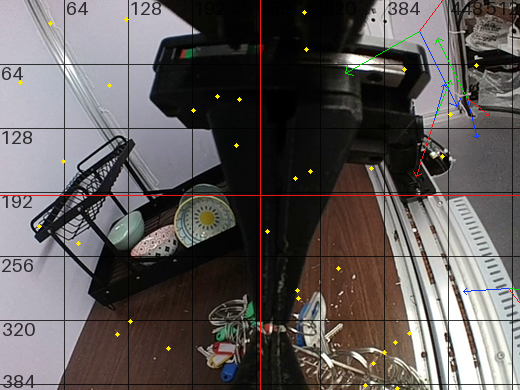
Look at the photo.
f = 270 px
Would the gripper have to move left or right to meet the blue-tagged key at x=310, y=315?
Hmm, right.
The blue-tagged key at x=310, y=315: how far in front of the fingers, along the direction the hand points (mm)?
The blue-tagged key at x=310, y=315 is 197 millimeters ahead.
